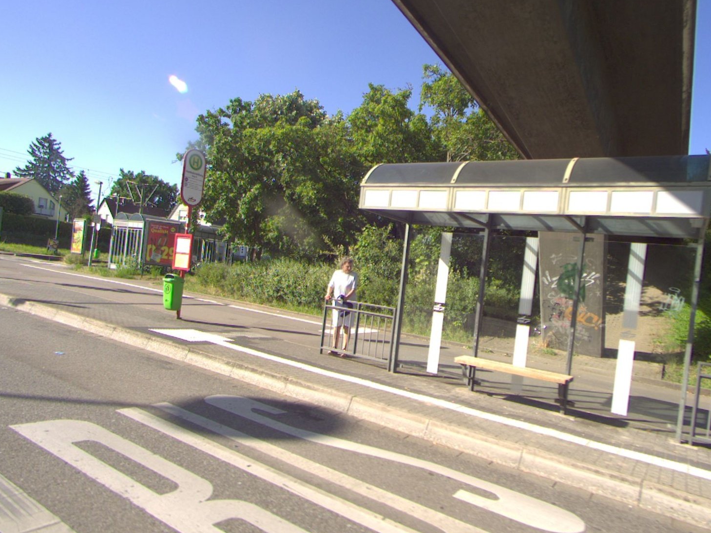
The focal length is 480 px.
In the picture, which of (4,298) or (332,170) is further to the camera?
(332,170)

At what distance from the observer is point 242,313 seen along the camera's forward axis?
13667mm

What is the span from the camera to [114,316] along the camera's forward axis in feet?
32.5

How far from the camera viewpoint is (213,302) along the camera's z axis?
53.3 feet

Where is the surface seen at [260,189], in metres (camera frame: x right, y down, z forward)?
(-3.14, -2.47, 16.59)

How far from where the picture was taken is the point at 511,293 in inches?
547

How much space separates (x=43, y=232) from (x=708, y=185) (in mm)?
55981

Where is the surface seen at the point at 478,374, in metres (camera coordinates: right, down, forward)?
(2.14, 1.81, 8.13)

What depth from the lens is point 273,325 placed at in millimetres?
11842

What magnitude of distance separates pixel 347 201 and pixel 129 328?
10.5 meters

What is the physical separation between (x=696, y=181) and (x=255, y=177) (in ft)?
49.6

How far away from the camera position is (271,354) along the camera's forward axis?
768 cm

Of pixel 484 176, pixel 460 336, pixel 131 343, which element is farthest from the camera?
pixel 460 336

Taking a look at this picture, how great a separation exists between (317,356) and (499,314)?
7.37m

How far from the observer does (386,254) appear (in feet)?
48.2

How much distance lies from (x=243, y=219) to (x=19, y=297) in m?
7.46

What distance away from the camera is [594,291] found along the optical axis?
33.8 feet

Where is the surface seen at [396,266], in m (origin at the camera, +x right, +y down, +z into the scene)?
(1.26, 0.01, 14.45)

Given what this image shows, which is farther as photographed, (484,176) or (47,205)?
(47,205)

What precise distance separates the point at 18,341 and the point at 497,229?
22.8 ft

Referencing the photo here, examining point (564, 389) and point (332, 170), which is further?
point (332, 170)

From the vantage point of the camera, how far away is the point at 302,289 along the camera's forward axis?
15.9 m

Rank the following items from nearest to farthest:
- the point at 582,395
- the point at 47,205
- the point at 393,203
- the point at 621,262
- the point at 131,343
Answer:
the point at 393,203 → the point at 582,395 → the point at 131,343 → the point at 621,262 → the point at 47,205
